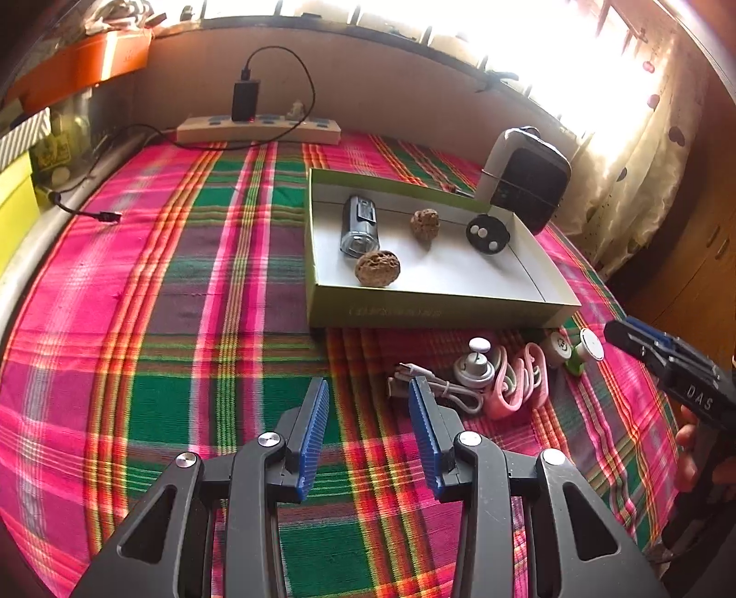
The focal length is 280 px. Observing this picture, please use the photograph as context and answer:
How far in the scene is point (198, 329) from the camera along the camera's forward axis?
14.1cm

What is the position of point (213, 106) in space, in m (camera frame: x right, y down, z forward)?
(-0.271, -0.361, 0.344)

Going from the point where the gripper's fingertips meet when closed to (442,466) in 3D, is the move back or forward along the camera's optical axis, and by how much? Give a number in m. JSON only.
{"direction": "back", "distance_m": 0.061}

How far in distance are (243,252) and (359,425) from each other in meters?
0.142

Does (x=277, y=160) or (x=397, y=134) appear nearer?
(x=277, y=160)

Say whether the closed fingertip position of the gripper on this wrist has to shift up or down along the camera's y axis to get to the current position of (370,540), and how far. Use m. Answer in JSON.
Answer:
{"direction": "down", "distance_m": 0.068}

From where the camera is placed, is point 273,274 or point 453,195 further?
point 453,195

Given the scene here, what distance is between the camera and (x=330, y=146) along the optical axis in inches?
14.57

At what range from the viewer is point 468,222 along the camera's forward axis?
29.2 centimetres

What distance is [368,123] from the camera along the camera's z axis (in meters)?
0.459

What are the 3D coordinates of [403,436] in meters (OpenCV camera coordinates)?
(0.018, 0.064, 0.136)

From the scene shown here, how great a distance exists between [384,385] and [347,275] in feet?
0.271

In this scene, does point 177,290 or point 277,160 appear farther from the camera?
point 277,160

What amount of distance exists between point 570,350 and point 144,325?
0.307m

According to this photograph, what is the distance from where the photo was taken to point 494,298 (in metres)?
0.170

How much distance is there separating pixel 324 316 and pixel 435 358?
0.244 feet

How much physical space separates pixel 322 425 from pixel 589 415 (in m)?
0.226

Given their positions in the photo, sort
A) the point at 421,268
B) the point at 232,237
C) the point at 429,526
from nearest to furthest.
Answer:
the point at 429,526
the point at 232,237
the point at 421,268

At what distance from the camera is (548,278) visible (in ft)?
0.820

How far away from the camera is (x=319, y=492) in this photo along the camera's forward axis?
0.108 meters

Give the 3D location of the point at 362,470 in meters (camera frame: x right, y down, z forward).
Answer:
(-0.002, 0.075, 0.120)

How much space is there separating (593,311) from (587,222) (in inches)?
20.96

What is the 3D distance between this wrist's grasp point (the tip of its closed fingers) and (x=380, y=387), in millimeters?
22

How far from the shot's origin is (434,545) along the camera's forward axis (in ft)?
0.328

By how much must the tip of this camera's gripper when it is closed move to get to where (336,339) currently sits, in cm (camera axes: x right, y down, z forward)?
(-1.8, -2.0, 3.2)

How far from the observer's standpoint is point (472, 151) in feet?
1.763

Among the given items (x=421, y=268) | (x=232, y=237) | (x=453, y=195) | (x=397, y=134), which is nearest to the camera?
(x=232, y=237)
